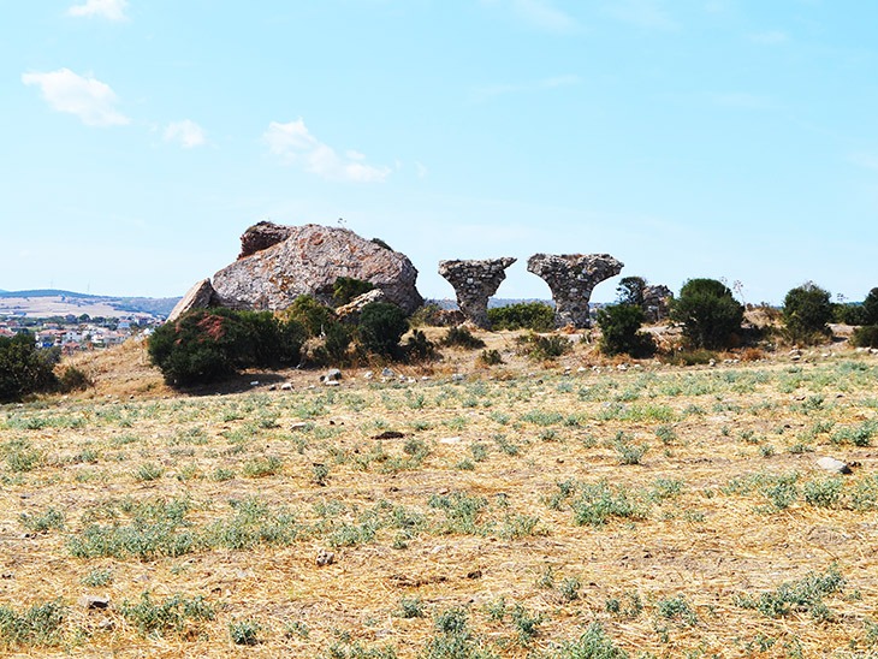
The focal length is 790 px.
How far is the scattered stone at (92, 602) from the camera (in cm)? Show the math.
Endpoints: (79, 601), (110, 603)
Physical span ≈ 24.0 cm
Span in pixels = √((110 - 79)² + (603 - 601)²) = 31 px
Depth = focal length · physical span / span in pixels = 790 · 24.0 / 31 = 611.6 cm
